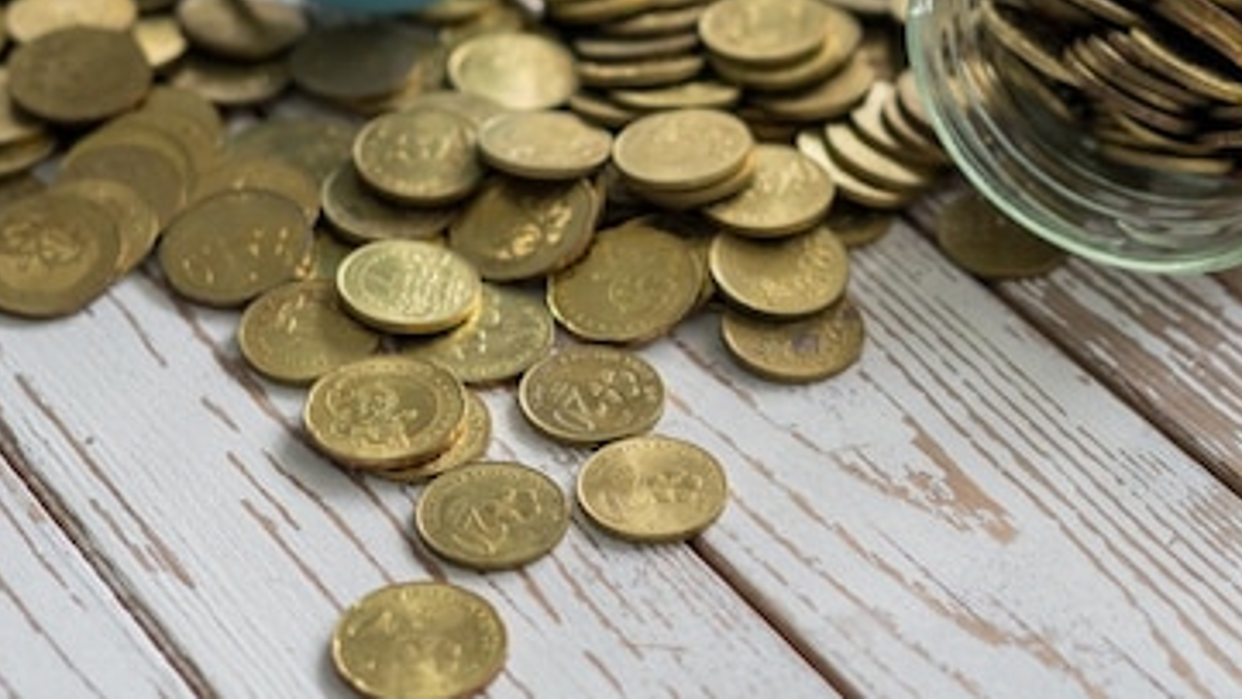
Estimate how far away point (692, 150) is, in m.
0.57
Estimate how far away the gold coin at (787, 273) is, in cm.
56.0
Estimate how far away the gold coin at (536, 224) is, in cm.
56.7
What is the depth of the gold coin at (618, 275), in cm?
55.8
